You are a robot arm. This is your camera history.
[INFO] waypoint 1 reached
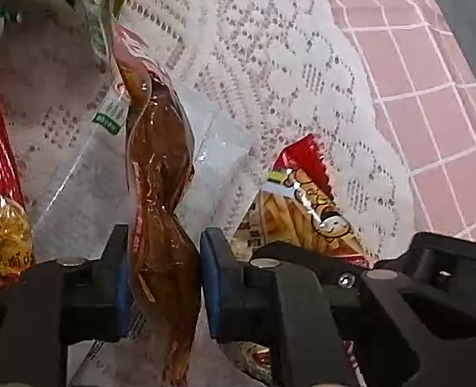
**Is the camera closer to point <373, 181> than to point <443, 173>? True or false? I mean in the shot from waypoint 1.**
true

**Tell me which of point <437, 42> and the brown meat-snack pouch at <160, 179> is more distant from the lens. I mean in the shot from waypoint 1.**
Farther: point <437, 42>

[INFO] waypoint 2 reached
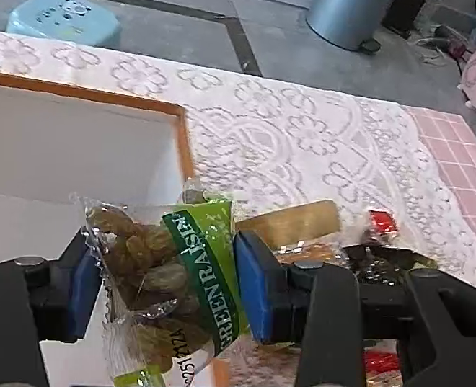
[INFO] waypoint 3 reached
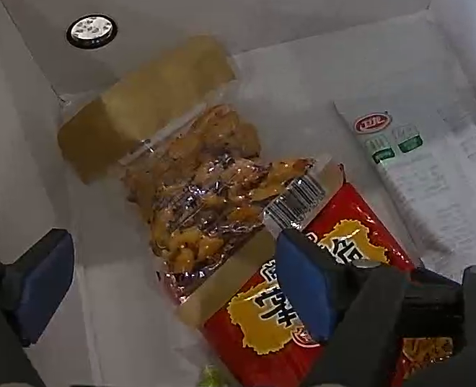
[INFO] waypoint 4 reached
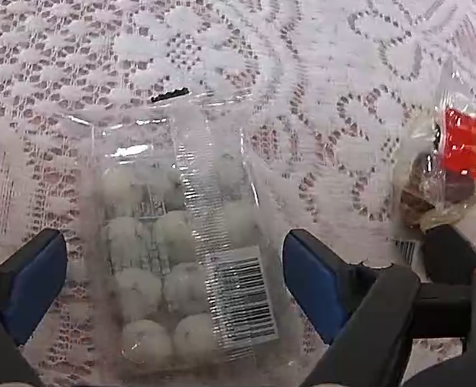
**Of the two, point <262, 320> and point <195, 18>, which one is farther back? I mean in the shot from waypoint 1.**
That would be point <195, 18>.

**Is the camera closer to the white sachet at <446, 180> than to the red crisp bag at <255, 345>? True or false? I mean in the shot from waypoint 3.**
false

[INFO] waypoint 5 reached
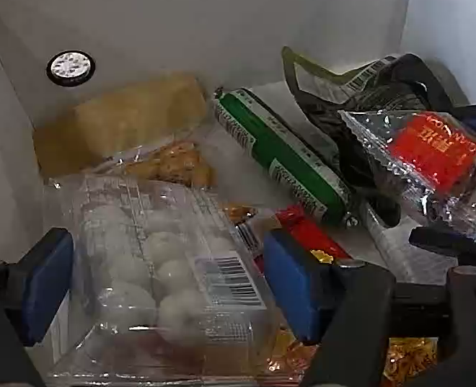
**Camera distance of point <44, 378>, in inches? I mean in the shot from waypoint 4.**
Somewhere near 5.5 inches.

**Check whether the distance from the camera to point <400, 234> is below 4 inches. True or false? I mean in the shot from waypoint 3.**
false

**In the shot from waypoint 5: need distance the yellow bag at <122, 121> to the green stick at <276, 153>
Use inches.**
Just about 2.8 inches.

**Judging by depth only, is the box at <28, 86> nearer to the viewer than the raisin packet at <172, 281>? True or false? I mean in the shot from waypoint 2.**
false

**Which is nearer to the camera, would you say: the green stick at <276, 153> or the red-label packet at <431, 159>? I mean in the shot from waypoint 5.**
The red-label packet is nearer.

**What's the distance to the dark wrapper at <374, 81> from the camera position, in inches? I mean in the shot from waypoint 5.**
Roughly 9.4 inches.

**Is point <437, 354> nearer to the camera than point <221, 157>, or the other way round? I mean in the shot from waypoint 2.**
Point <437, 354> is nearer the lens.

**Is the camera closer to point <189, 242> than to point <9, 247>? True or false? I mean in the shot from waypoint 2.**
true

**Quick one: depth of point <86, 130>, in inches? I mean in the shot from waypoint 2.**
Somewhere near 13.3 inches.

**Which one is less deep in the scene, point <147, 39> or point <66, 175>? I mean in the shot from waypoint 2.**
It's point <66, 175>.

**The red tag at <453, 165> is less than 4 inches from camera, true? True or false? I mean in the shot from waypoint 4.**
false

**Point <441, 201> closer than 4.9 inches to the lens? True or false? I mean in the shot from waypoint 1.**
false

